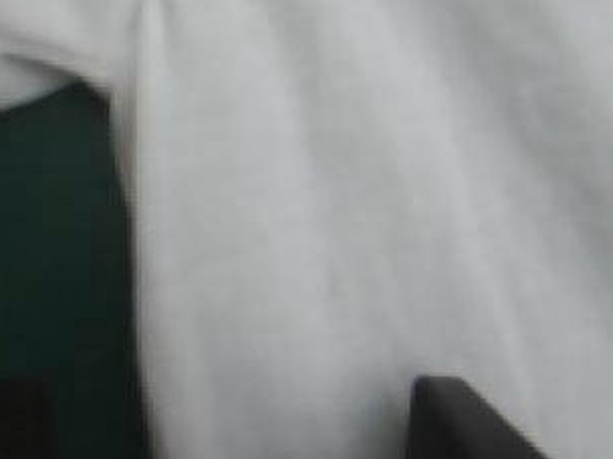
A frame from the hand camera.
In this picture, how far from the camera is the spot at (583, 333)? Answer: Approximately 129 mm.
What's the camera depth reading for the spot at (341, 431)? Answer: Approximately 124 mm.
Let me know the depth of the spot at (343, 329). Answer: Approximately 125 mm.
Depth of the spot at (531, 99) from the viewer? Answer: Approximately 129 mm.
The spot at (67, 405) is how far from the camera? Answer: Approximately 122 mm.
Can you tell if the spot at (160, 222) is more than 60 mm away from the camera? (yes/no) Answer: Yes.
